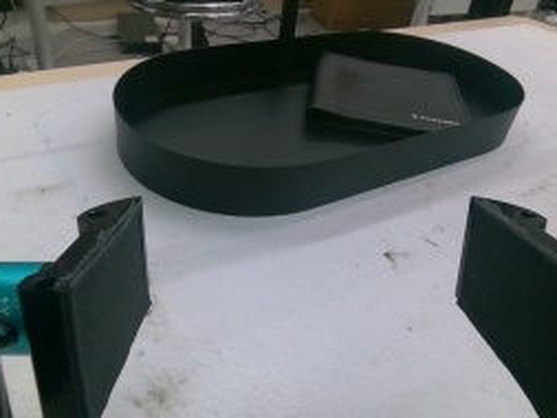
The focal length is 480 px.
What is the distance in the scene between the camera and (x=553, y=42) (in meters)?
0.581

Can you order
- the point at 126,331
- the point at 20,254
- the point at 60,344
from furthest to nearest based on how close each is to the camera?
the point at 20,254 > the point at 126,331 > the point at 60,344

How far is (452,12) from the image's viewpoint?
65.09 inches

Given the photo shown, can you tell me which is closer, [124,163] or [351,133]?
[124,163]

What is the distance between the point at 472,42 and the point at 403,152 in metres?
0.341

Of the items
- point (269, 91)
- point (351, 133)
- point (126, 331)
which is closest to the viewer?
point (126, 331)

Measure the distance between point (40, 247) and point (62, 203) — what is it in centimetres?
3.3

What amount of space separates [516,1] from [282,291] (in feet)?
6.128

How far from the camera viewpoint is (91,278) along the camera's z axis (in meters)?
0.077

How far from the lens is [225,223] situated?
0.241 metres

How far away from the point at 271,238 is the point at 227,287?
0.040 metres

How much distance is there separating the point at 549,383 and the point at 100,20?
2.436 meters

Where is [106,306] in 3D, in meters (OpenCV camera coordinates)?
(-0.031, 0.017, 0.083)

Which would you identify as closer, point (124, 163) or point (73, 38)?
point (124, 163)

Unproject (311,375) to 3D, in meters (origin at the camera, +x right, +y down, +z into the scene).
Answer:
(0.012, 0.062, 0.177)

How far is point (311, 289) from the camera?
21.2cm

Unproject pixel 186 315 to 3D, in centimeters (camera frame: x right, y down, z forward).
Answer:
(-3.8, 4.3, 19.1)

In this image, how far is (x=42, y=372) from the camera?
0.237 feet

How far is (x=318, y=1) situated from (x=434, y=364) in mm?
2522

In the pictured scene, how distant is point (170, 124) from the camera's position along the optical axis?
30.8 cm

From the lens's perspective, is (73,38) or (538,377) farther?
(73,38)

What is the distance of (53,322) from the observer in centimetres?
7.0

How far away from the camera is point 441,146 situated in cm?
29.5
